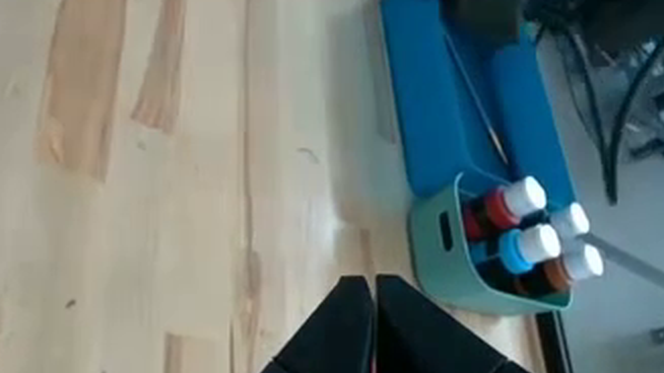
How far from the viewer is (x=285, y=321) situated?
1.408 feet

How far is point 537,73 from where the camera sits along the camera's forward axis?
0.737m

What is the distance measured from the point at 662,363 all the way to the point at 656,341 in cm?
10.3

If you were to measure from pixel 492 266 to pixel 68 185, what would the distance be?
32.6 cm

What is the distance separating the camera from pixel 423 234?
0.546 m

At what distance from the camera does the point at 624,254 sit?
3089 mm

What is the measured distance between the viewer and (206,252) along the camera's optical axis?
40.7 centimetres

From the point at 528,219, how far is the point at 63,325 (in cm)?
38.4

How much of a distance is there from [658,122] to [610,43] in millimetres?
3613

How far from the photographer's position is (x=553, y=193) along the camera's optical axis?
2.205 ft

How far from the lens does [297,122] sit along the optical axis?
1.701 feet

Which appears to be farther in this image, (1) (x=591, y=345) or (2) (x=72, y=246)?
(1) (x=591, y=345)

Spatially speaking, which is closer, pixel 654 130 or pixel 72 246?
pixel 72 246

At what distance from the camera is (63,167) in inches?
14.28

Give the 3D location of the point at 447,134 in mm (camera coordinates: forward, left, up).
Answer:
(565, -98, 44)

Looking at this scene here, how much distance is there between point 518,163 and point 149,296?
18.45 inches

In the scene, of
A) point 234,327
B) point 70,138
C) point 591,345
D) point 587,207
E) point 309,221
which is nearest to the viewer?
point 70,138

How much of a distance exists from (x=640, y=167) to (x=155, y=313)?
379.1 cm

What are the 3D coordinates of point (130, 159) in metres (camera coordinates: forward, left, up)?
(0.395, 0.120, 0.016)

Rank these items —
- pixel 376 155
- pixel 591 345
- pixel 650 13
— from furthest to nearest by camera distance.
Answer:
pixel 591 345 > pixel 376 155 > pixel 650 13

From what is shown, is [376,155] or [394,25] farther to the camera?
[394,25]

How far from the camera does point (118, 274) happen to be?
1.179 feet

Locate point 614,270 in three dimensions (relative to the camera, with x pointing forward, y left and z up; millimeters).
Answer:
(2960, -1261, -377)
